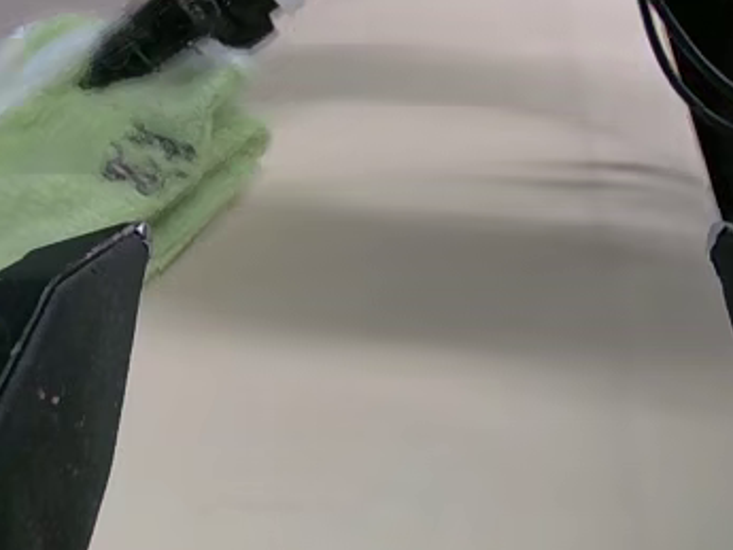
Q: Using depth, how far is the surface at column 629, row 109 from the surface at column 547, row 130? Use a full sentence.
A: Measured point to point, the surface at column 629, row 109 and the surface at column 547, row 130 are 0.049 metres apart.
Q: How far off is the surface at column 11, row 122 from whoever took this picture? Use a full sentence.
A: From the viewpoint of this photo, the surface at column 11, row 122 is 0.379 metres away.
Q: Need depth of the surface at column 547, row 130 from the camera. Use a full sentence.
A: Seen from the camera, the surface at column 547, row 130 lies at a depth of 0.433 metres.
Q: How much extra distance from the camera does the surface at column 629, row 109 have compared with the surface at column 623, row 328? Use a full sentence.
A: The extra depth of the surface at column 629, row 109 over the surface at column 623, row 328 is 0.116 metres.
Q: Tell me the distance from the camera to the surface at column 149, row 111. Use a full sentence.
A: The estimated depth of the surface at column 149, row 111 from the camera is 0.385 metres.
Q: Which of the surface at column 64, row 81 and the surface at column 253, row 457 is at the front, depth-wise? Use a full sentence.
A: In this photo, of the surface at column 64, row 81 and the surface at column 253, row 457, the one closer to the camera is the surface at column 253, row 457.
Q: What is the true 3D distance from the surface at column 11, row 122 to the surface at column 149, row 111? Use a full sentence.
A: The surface at column 149, row 111 lies at a distance from the surface at column 11, row 122 of about 0.063 metres.
